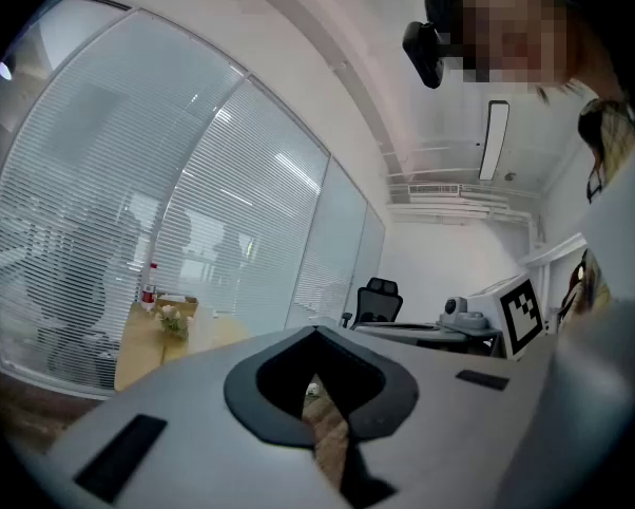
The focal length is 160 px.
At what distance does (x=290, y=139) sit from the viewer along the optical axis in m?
1.146

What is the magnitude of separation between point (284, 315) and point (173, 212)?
1.109 metres

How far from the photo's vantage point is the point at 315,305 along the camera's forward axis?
1627mm

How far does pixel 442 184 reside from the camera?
2166mm

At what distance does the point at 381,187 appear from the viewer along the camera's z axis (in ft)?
8.856

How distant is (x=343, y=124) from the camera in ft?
5.396

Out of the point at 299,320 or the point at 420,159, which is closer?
the point at 299,320

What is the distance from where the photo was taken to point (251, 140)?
91.0cm

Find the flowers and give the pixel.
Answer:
[170,318]

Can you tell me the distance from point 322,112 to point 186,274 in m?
1.920

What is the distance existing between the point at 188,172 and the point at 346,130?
1887 mm

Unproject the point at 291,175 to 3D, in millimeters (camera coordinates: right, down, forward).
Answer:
(-211, -646, 1212)

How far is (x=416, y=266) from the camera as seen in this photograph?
2725 mm

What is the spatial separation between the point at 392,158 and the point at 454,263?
225.7cm

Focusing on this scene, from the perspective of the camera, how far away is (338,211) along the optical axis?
1732 millimetres

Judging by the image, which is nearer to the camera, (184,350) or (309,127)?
(184,350)

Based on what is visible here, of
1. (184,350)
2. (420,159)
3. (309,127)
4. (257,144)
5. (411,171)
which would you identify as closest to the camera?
(184,350)

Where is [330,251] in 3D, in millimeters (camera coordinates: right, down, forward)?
(143, -29, 1714)
